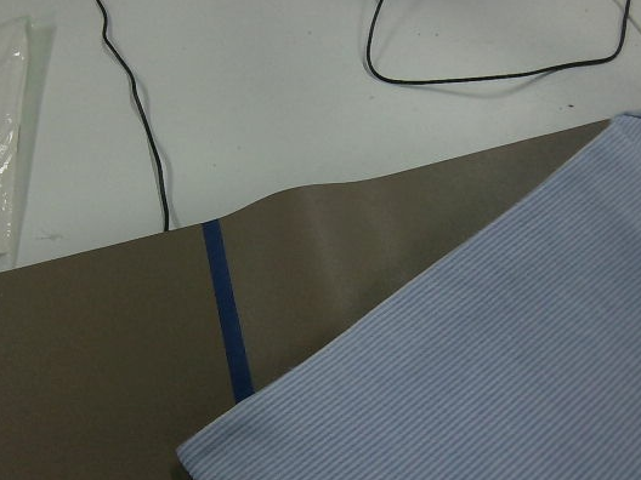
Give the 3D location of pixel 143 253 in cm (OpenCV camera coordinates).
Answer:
(-10.0, 0.8, 31.9)

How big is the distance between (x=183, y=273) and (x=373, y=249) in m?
0.106

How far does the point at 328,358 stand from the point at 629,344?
0.486ft

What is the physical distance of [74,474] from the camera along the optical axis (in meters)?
0.264

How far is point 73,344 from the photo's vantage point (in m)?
0.294

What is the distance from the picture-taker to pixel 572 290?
0.297 metres

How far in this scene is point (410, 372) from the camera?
276 mm

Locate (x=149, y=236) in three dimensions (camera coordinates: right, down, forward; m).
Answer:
(-0.098, -0.002, 0.323)

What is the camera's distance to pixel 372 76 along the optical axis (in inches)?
20.36

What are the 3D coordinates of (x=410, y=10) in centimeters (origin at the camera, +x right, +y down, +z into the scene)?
(8.9, -22.7, 55.6)

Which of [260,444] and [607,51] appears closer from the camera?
[260,444]

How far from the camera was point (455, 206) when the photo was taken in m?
0.325

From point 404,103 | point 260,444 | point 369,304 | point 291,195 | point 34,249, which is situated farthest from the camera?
point 404,103

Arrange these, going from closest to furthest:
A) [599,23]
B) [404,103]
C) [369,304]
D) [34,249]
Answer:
[369,304], [34,249], [404,103], [599,23]

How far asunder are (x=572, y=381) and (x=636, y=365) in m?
0.033

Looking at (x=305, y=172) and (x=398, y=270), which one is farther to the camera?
(x=305, y=172)

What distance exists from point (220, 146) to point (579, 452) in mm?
356

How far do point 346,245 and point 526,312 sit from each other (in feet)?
0.325

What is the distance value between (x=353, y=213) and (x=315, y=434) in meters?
0.124

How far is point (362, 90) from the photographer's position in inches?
20.09

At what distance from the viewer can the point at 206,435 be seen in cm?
25.4

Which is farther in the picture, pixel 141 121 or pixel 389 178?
pixel 141 121

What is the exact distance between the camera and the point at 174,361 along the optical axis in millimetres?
288
